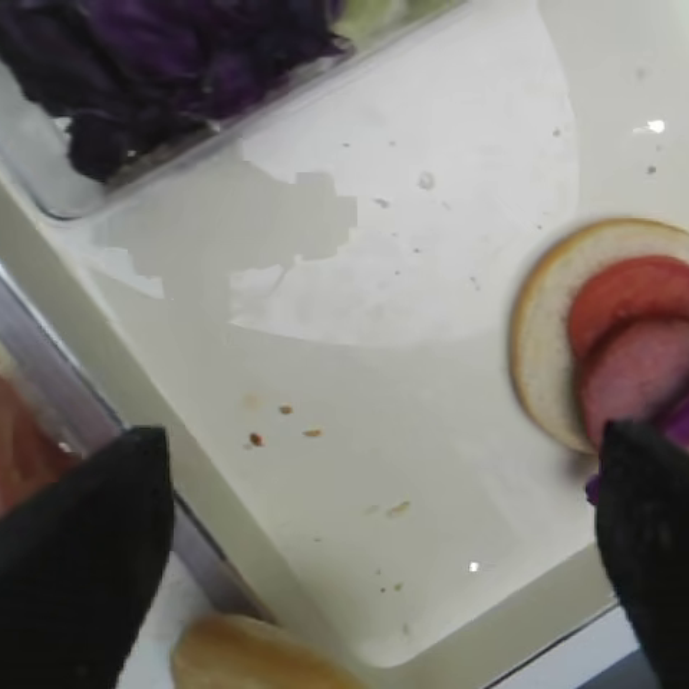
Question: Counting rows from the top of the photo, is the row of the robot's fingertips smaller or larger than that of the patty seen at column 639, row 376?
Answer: Larger

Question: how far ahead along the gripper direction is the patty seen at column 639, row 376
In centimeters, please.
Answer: Approx. 12.0cm

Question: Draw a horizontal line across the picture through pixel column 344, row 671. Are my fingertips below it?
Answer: No

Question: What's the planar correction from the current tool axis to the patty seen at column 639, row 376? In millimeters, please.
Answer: 91mm to the right; 42mm down

